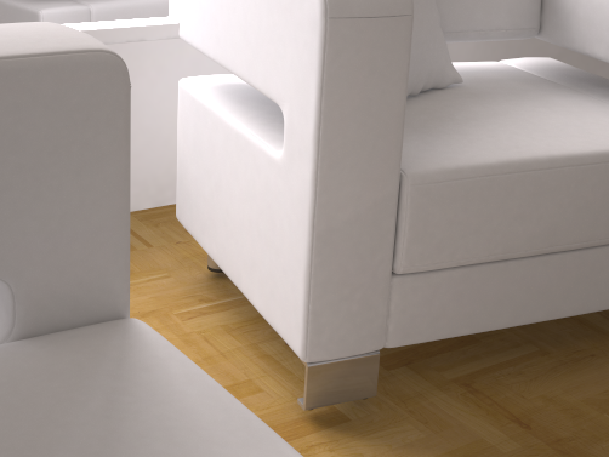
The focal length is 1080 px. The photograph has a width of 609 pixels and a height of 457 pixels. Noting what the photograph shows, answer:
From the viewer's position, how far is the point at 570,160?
212cm

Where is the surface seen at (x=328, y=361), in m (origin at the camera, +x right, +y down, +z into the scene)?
(0.04, 0.25, 2.07)

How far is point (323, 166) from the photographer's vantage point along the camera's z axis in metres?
1.89

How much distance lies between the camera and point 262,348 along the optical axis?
7.73 feet

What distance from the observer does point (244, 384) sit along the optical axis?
7.26 feet

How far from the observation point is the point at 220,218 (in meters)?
2.37

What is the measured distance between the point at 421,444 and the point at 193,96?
94cm

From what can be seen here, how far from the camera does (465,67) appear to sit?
277 cm

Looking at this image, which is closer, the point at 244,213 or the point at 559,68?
the point at 244,213

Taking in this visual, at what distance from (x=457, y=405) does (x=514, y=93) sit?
77cm

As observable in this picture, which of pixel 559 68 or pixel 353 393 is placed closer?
pixel 353 393

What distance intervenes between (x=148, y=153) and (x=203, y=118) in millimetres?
660

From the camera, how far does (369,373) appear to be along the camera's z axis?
83.4 inches

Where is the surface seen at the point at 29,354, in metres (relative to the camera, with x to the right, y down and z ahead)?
(-0.31, 0.14, 1.24)

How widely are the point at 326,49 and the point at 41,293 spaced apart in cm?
74

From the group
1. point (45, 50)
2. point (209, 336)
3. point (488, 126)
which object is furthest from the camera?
point (209, 336)

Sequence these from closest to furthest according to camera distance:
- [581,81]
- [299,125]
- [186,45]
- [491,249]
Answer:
[299,125] → [491,249] → [581,81] → [186,45]

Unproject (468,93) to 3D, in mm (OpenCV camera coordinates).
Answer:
(384, -314, 2494)

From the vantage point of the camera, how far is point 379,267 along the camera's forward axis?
6.64ft

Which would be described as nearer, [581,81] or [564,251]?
[564,251]

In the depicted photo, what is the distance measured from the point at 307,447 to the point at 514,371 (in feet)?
1.80

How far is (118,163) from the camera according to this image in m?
1.28

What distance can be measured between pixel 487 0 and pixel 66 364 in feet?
5.68
